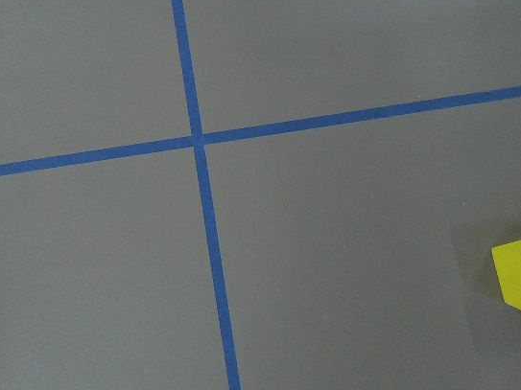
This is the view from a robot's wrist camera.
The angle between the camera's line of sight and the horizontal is 87°.
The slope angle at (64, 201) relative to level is 0°.
